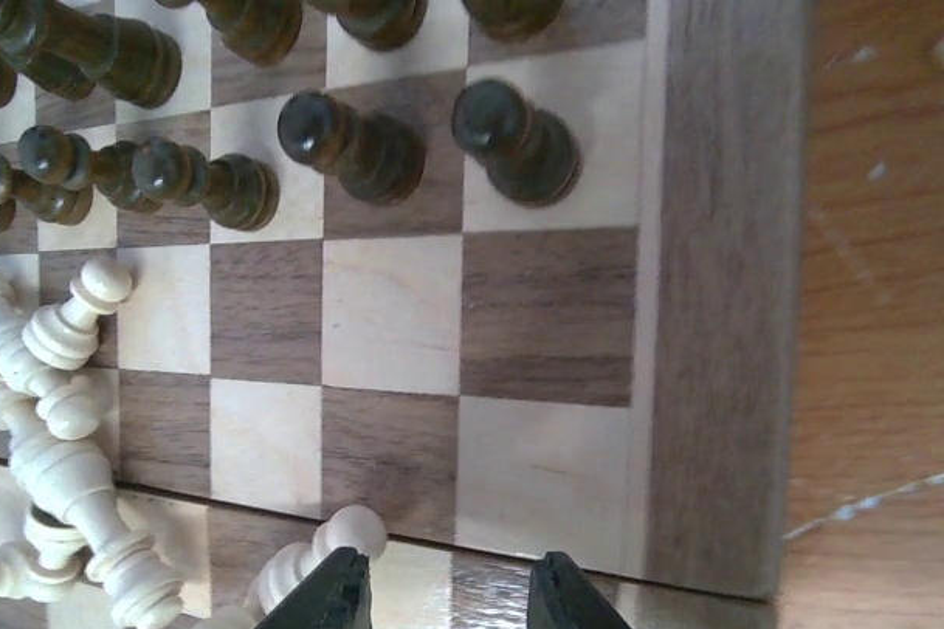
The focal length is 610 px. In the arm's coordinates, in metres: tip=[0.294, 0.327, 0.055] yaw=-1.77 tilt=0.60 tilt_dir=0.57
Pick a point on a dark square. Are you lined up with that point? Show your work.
Dark square: pixel (546, 295)
Where the gripper would land, going straight down: (497, 540)
Gap right in the picture ≈ 0.008 m
Gap up in the picture ≈ 0.045 m
Picture right, in the arm's axes = (cos(yaw), sin(yaw)) = (cos(-1.77), sin(-1.77)) = (-0.198, -0.980)
Picture up, in the arm's axes = (-sin(yaw), cos(yaw)) = (0.980, -0.198)
Move = gap right × picture right + gap up × picture up = 0.008 × (-0.198, -0.980) + 0.045 × (0.980, -0.198) = (0.043, -0.017) m
Target = tip + move = (0.294, 0.327) + (0.043, -0.017) = (0.337, 0.310) m
Distance to move = √(0.043² + (-0.017)²) = 0.046 m
Lined up (within 0.02 m)? 0.046 ≥ 0.02, so no
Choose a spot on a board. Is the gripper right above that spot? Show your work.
Board: pixel (518, 380)
Where the gripper would land, going straight down: (497, 540)
Gap right in the picture ≈ 0.003 m
Gap up in the picture ≈ 0.029 m
Picture right, in the arm's axes = (cos(yaw), sin(yaw)) = (cos(-1.77), sin(-1.77)) = (-0.198, -0.980)
Picture up, in the arm's axes = (-sin(yaw), cos(yaw)) = (0.980, -0.198)
Move = gap right × picture right + gap up × picture up = 0.003 × (-0.198, -0.980) + 0.029 × (0.980, -0.198) = (0.028, -0.009) m
Target = tip + move = (0.294, 0.327) + (0.028, -0.009) = (0.322, 0.318) m
Distance to move = √(0.028² + (-0.009)²) = 0.029 m
Lined up (within 0.02 m)? 0.029 ≥ 0.02, so no
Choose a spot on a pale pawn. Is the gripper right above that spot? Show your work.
Pale pawn: pixel (61, 332)
Where the gripper would land, going straight down: (497, 540)
Gap right in the picture ≈ -0.102 m
Gap up in the picture ≈ 0.040 m
Picture right, in the arm's axes = (cos(yaw), sin(yaw)) = (cos(-1.77), sin(-1.77)) = (-0.198, -0.980)
Picture up, in the arm's axes = (-sin(yaw), cos(yaw)) = (0.980, -0.198)
Move = gap right × picture right + gap up × picture up = -0.102 × (-0.198, -0.980) + 0.040 × (0.980, -0.198) = (0.059, 0.092) m
Target = tip + move = (0.294, 0.327) + (0.059, 0.092) = (0.353, 0.419) m
Distance to move = √(0.059² + 0.092²) = 0.109 m
Lined up (within 0.02 m)? 0.109 ≥ 0.02, so no
